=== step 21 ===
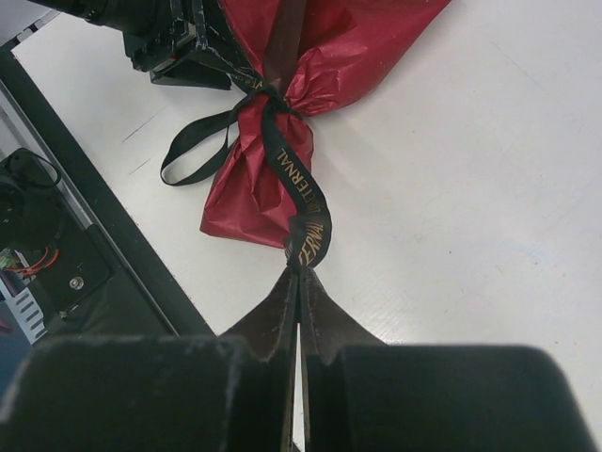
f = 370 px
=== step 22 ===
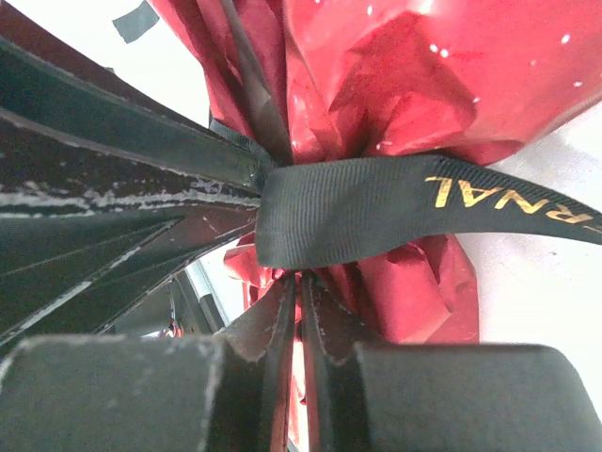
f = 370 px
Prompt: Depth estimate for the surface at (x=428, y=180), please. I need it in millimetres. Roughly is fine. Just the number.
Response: 92

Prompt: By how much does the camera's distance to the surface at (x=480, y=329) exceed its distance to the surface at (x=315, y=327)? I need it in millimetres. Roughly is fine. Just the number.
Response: 39

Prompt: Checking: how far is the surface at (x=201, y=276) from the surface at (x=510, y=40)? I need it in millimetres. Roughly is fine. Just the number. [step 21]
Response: 446

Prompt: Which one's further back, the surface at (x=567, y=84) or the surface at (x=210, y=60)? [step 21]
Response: surface at (x=567, y=84)

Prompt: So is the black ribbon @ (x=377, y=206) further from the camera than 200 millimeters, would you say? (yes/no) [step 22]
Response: no

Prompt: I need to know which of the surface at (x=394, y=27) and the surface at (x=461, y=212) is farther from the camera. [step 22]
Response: surface at (x=461, y=212)

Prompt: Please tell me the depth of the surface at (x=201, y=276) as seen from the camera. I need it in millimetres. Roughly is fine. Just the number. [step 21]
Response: 395

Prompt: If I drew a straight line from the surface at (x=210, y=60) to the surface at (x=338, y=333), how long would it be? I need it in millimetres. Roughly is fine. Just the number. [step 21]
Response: 296

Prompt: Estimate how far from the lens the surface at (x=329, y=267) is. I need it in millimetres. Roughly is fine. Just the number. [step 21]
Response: 388

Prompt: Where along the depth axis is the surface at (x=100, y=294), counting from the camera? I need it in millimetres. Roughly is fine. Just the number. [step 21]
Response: 394

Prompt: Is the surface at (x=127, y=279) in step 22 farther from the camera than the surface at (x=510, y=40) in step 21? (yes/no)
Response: no

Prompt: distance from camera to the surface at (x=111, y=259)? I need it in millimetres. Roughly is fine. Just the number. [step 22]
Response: 86

